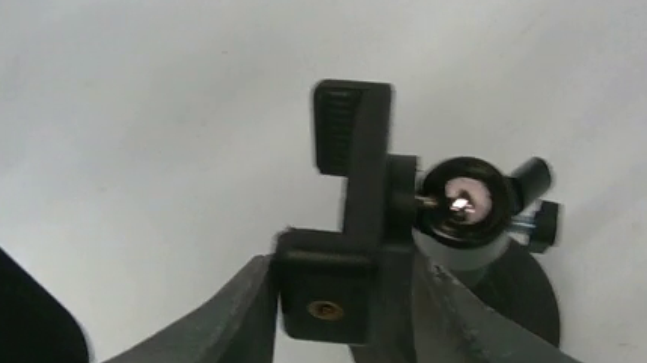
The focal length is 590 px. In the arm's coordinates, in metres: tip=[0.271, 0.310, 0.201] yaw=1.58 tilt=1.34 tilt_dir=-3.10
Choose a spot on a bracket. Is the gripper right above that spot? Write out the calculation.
Bracket: at (325, 309)
Going straight down, the gripper lands at: (344, 270)
Gap right in the picture ≈ -0.005 m
Gap up in the picture ≈ -0.010 m
Picture right, in the arm's axes = (cos(yaw), sin(yaw)) = (cos(1.58), sin(1.58)) = (-0.009, 1.000)
Picture up, in the arm's axes = (-sin(yaw), cos(yaw)) = (-1.000, -0.009)
Move = gap right × picture right + gap up × picture up = -0.005 × (-0.009, 1.000) + (-0.010) × (-1.000, -0.009) = (0.010, -0.005) m
New position = tip + move = (0.271, 0.310) + (0.010, -0.005) = (0.281, 0.305) m
Distance to move = √(0.010² + (-0.005)²) = 0.011 m
Lined up (within 0.02 m)? 0.011 < 0.02, so yes
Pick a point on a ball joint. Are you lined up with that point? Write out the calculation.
Ball joint: at (463, 204)
Going straight down, the gripper lands at: (344, 270)
Gap right in the picture ≈ 0.031 m
Gap up in the picture ≈ 0.021 m
Picture right, in the arm's axes = (cos(yaw), sin(yaw)) = (cos(1.58), sin(1.58)) = (-0.009, 1.000)
Picture up, in the arm's axes = (-sin(yaw), cos(yaw)) = (-1.000, -0.009)
Move = gap right × picture right + gap up × picture up = 0.031 × (-0.009, 1.000) + 0.021 × (-1.000, -0.009) = (-0.021, 0.031) m
New position = tip + move = (0.271, 0.310) + (-0.021, 0.031) = (0.250, 0.341) m
Distance to move = √((-0.021)² + 0.031²) = 0.037 m
Lined up (within 0.02 m)? 0.037 ≥ 0.02, so no
